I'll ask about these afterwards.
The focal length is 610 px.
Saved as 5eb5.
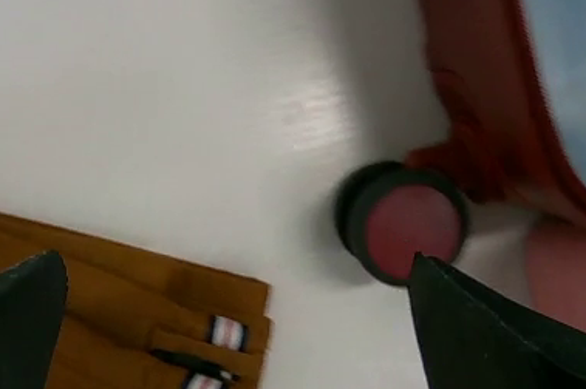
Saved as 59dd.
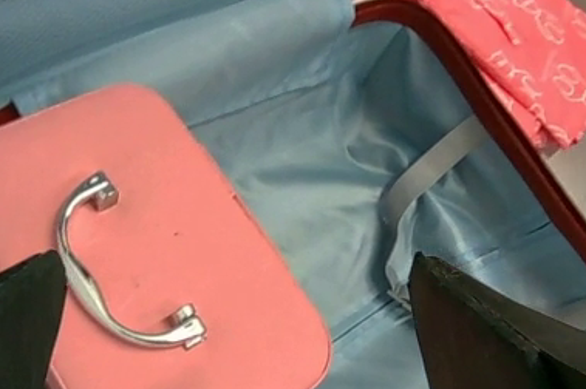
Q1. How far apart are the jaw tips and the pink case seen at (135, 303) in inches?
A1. 5.6 inches

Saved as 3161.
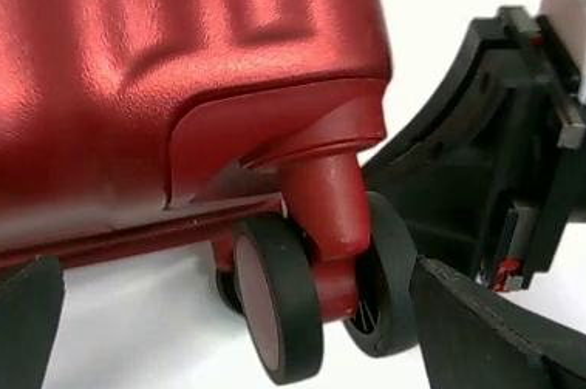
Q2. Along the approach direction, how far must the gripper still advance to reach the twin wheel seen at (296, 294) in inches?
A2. 0.5 inches

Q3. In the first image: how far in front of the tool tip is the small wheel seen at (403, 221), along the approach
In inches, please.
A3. 3.2 inches

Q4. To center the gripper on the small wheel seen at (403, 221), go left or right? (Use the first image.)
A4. right

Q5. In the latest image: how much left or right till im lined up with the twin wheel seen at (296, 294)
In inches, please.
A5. right by 0.7 inches

